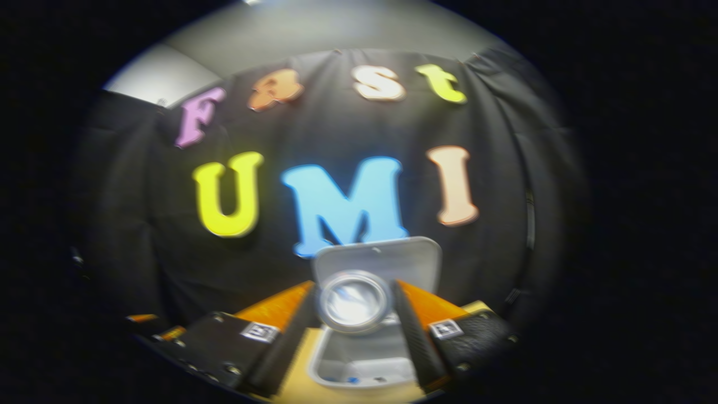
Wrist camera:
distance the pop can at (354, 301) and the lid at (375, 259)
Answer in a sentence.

I get 12 cm.

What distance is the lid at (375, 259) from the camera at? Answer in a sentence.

The camera is 24 cm from the lid at (375, 259).

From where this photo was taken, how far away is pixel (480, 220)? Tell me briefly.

53 cm from the camera.

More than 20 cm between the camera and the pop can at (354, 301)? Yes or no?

No

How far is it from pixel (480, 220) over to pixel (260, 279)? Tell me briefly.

Best guess: 79 cm.

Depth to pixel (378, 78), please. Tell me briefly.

Roughly 53 cm from the viewpoint.

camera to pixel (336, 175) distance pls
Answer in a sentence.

It's 51 cm away.

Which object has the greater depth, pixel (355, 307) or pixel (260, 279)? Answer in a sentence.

Pixel (260, 279) sits farther back.

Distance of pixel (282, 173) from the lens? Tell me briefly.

50 cm from the camera.

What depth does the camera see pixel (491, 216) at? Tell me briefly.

Maybe 52 cm.

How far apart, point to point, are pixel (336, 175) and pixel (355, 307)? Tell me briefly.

roughly 44 cm

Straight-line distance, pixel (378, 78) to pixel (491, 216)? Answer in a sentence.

They're about 73 cm apart.

